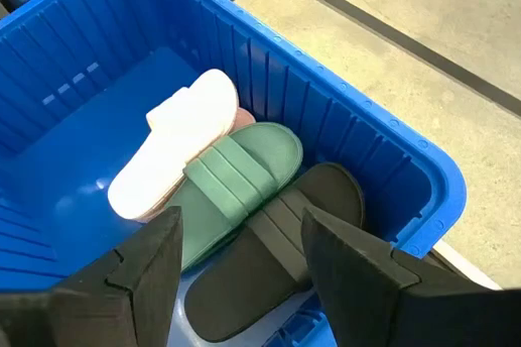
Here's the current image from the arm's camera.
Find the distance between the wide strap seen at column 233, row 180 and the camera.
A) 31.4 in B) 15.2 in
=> B
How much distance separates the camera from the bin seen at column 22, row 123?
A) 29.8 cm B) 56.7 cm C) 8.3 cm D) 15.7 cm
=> B
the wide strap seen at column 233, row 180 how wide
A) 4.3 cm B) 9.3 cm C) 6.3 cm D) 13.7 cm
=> B
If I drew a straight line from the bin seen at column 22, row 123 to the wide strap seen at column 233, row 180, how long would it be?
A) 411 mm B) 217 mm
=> A
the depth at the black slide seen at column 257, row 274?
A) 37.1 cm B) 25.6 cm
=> A
